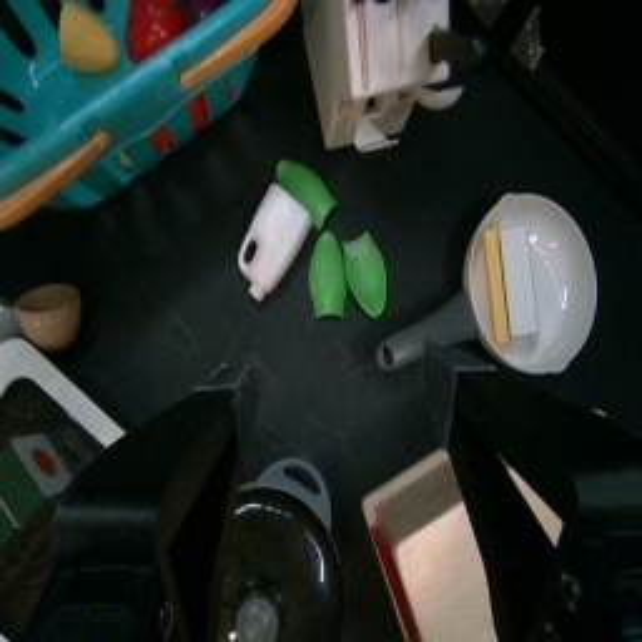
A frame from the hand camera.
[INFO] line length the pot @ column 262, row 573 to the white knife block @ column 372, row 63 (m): 0.26
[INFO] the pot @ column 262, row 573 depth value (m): 0.25
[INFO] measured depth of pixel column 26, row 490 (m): 0.24
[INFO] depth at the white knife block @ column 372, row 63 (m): 0.25
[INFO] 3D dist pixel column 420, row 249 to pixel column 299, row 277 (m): 0.11
